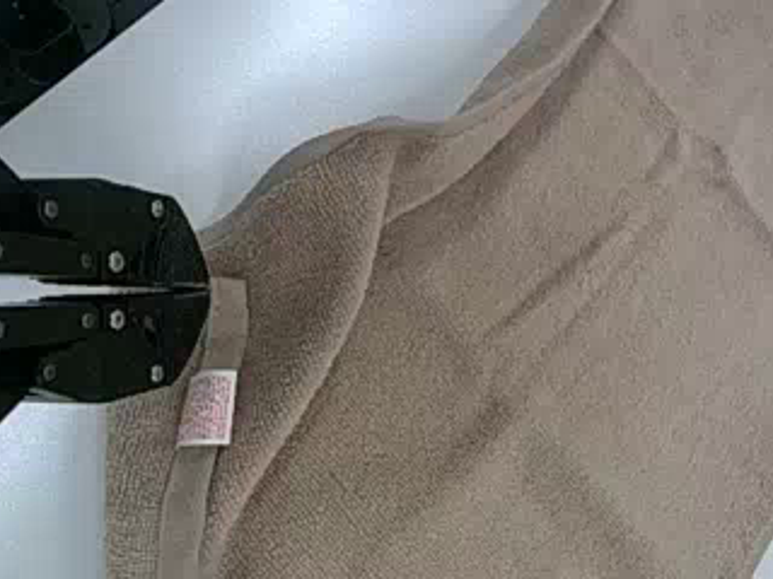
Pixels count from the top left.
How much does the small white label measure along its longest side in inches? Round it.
1 in

